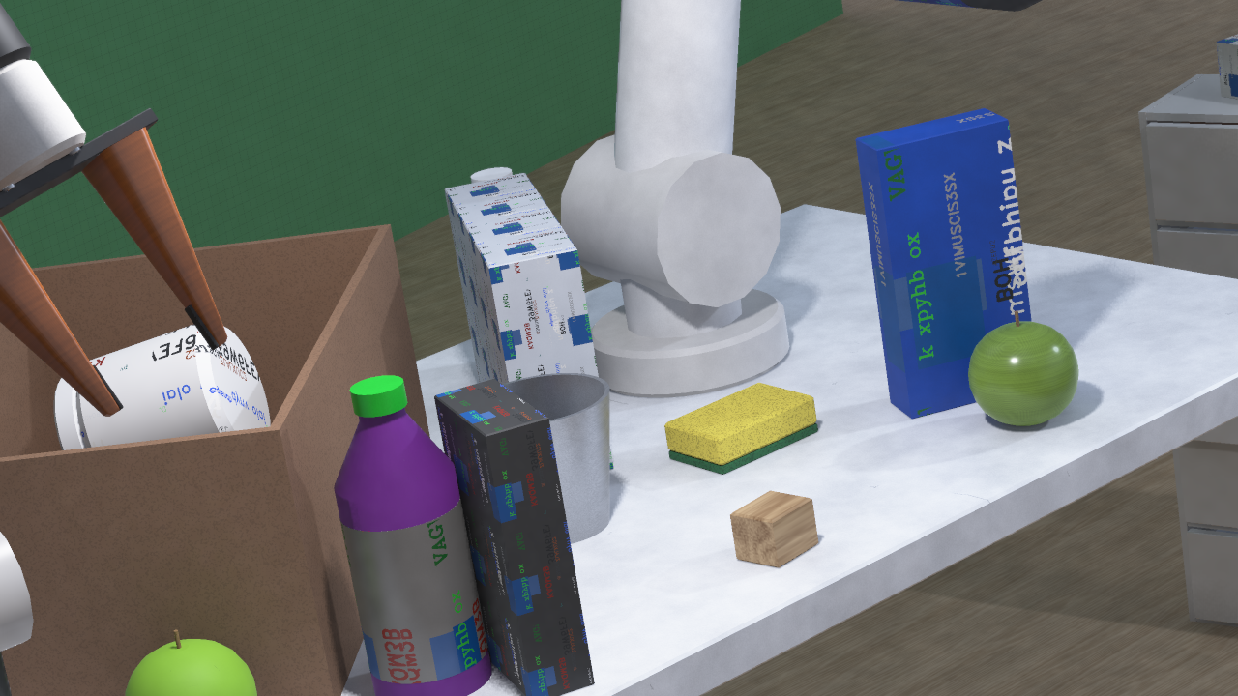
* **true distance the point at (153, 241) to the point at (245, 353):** 1.9 ft
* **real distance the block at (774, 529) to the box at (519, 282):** 0.9 ft
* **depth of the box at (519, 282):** 6.3 ft
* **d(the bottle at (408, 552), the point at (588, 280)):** 12.3 ft
